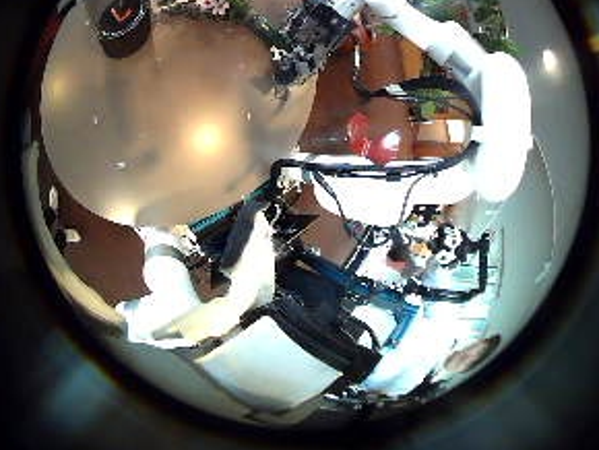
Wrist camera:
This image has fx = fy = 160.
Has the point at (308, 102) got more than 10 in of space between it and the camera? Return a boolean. true
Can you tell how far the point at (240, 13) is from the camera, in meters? 0.108 m
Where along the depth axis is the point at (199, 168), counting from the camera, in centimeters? 30.0 cm
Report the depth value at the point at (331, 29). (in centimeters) 16.9 cm
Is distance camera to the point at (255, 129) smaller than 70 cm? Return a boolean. true
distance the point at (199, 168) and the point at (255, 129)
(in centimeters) 16.9 cm
